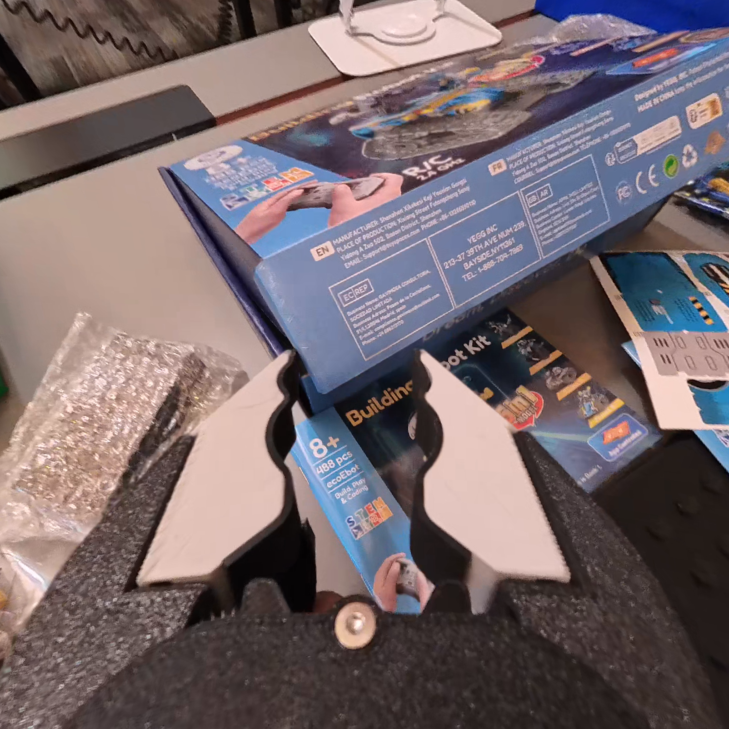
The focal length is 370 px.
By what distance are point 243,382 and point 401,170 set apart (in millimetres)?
163

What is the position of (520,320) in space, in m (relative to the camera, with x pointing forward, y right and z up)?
(0.266, 0.111, 0.030)

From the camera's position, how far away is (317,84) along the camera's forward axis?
46.3cm

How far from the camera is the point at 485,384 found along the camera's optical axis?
242 mm

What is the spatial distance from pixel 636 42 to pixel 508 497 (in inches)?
12.97

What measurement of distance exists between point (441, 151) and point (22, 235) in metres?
0.378

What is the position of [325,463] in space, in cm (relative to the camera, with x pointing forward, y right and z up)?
(21.6, -2.4, -6.1)

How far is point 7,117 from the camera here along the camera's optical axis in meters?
0.440

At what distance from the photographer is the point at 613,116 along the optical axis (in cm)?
18.3

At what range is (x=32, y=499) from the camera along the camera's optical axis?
185 mm

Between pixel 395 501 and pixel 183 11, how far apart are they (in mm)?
3256

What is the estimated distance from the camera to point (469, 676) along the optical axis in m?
0.044

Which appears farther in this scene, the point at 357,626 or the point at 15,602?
the point at 15,602

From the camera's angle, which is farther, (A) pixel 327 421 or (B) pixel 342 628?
(A) pixel 327 421

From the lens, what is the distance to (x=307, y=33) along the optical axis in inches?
21.10

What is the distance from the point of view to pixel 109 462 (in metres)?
0.194

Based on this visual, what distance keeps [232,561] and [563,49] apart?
375mm

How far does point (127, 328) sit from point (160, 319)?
0.025 m

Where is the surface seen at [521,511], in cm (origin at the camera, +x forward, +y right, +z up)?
(7.1, 3.1, -3.0)

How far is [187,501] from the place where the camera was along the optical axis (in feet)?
0.235

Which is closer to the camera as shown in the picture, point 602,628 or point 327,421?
point 602,628
